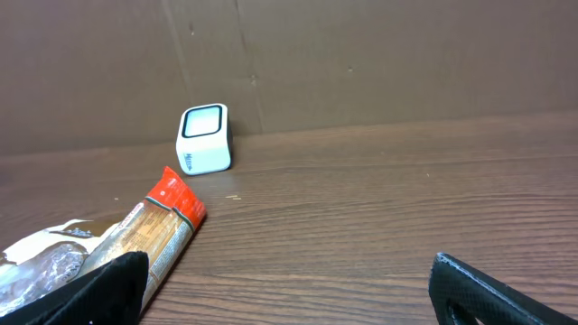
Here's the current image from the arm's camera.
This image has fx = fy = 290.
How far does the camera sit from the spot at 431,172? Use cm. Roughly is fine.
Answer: Somewhere near 43 centimetres.
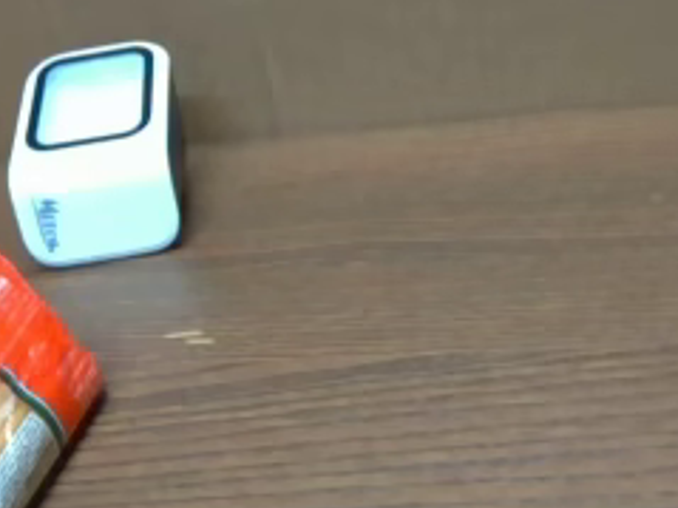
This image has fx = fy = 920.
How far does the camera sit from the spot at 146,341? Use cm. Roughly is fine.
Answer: Somewhere near 45 centimetres.
